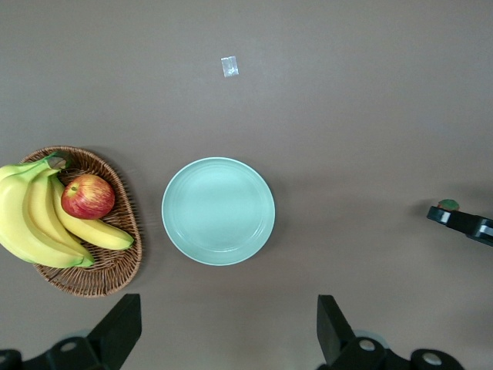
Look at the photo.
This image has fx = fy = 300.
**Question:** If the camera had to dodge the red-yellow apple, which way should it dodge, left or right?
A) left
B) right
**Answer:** B

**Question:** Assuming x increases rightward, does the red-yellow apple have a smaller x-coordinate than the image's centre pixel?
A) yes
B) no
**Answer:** A

